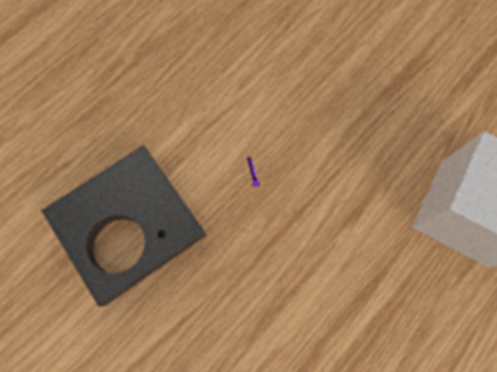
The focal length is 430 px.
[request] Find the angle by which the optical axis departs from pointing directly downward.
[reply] 16 degrees
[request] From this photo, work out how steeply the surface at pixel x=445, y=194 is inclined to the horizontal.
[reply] 90 degrees
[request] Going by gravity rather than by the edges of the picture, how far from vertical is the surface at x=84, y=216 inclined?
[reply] 90 degrees
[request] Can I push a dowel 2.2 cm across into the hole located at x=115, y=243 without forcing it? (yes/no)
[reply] Yes
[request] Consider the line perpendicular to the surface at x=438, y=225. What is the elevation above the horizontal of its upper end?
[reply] 0 degrees
